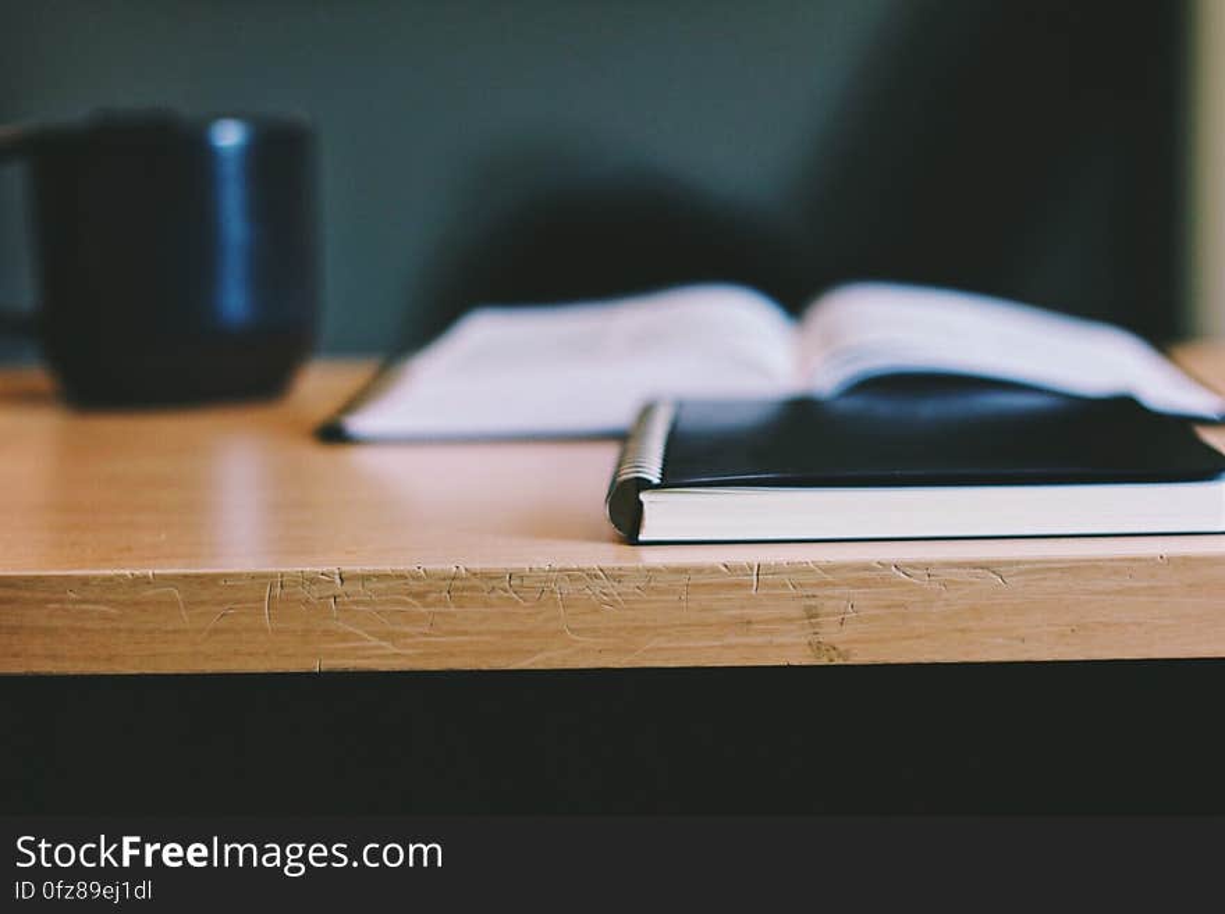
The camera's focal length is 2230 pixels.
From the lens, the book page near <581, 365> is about 707 millimeters away.
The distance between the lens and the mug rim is 716 millimeters.
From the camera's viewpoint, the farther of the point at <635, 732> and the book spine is the point at <635, 732>.
